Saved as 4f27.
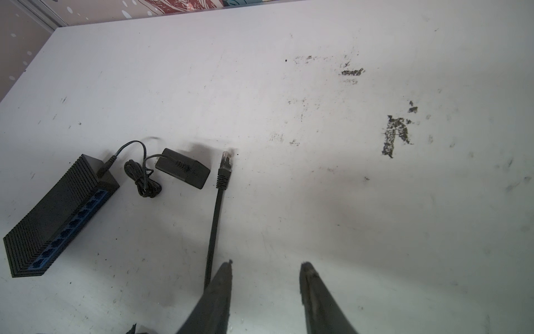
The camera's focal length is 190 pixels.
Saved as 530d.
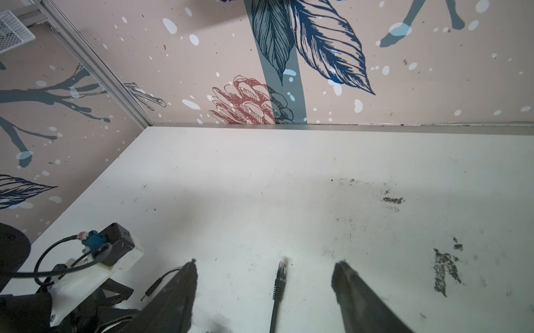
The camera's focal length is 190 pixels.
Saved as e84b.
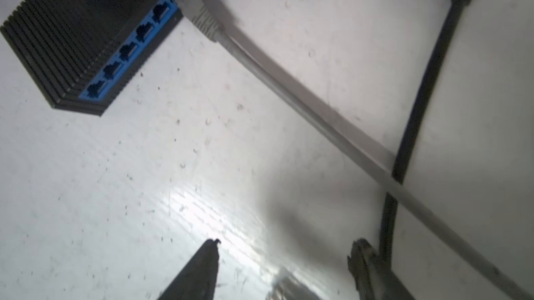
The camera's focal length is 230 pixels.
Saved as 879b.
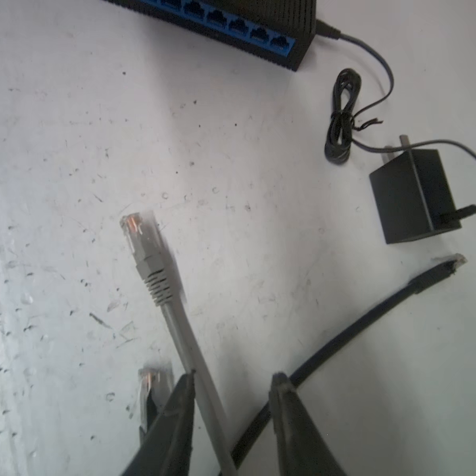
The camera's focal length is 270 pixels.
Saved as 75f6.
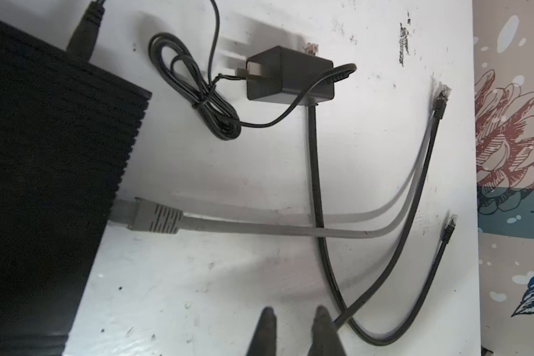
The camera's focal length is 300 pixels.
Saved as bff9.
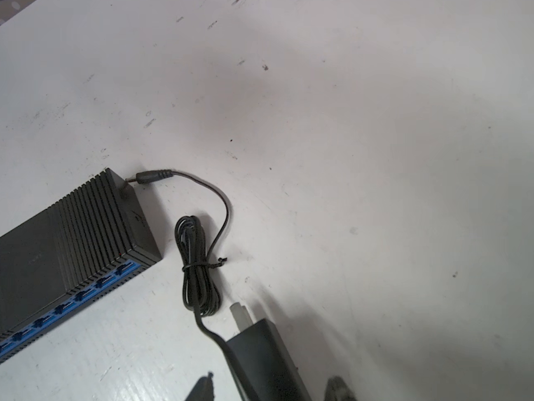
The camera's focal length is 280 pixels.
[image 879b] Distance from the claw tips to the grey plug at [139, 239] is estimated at 8 cm.
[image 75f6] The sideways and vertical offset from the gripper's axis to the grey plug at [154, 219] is 6 cm left and 0 cm up.
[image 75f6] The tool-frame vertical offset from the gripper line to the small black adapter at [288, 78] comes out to 4 cm up.
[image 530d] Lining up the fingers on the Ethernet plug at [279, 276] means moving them 2 cm right and 15 cm down.
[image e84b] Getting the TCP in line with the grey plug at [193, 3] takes 5 cm left and 8 cm up.
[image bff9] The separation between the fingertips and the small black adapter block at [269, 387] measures 3 cm.
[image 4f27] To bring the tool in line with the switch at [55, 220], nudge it left.
